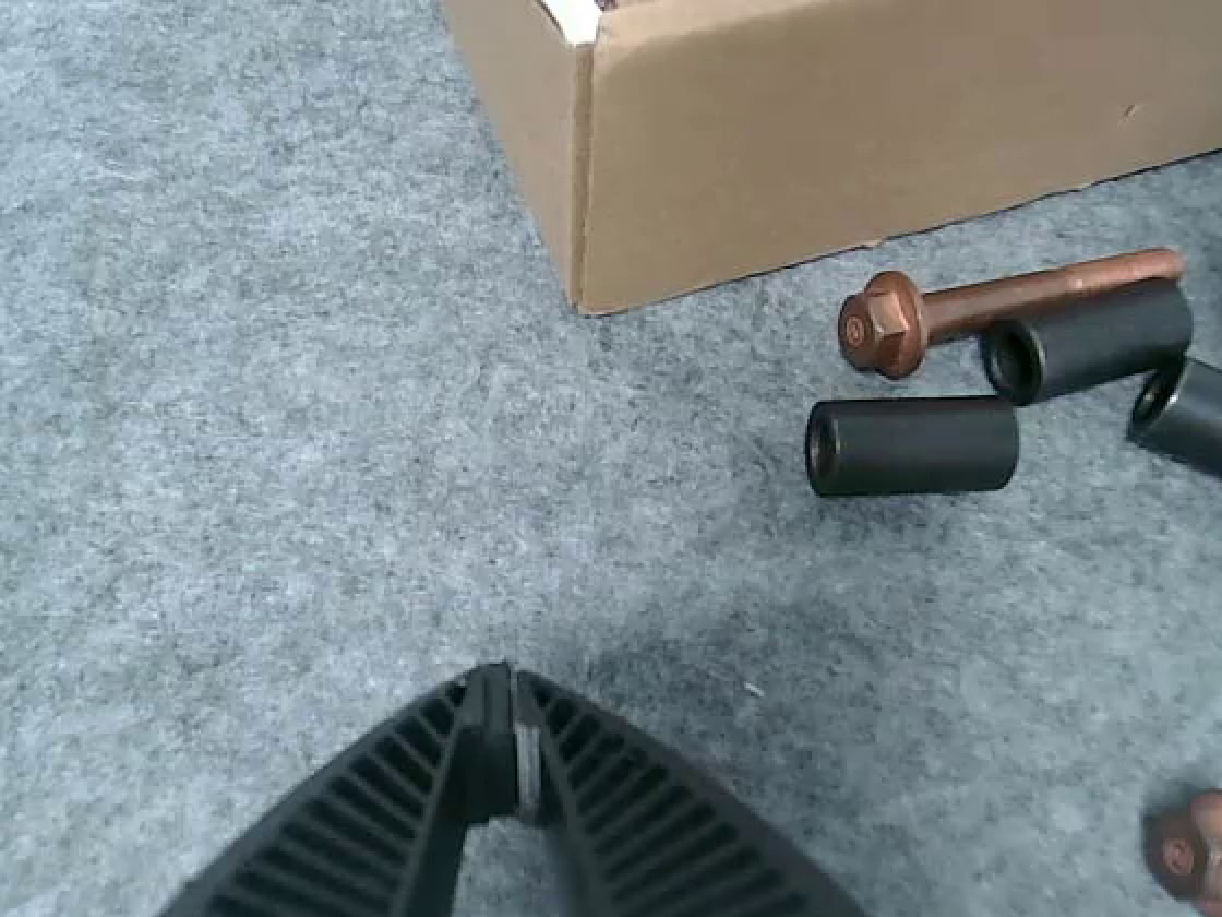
1. What's the overall length of the sleeves near [917, 444]? [cm] No need to be exact.
Approximately 4 centimeters.
2. Determine whether the sleeves near [917, 444] is narrower than 4.2 centimeters.
Yes.
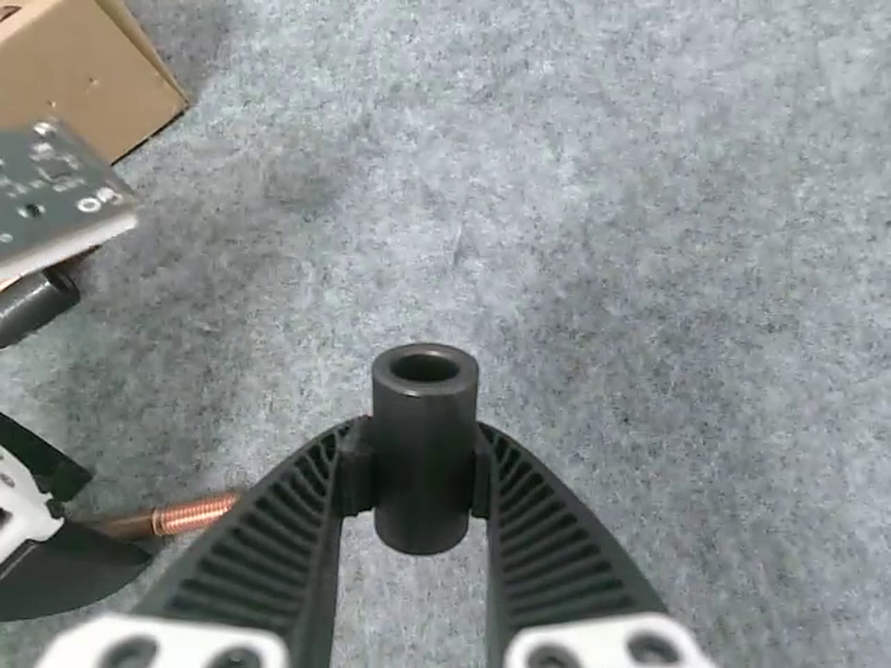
3. What's the overall length of the black sleeve near [425, 446]? [cm] No need to be exact.
Approximately 4 centimeters.
4. Determine whether the black sleeve near [425, 446] is narrower than 0.9 centimeters.
No.
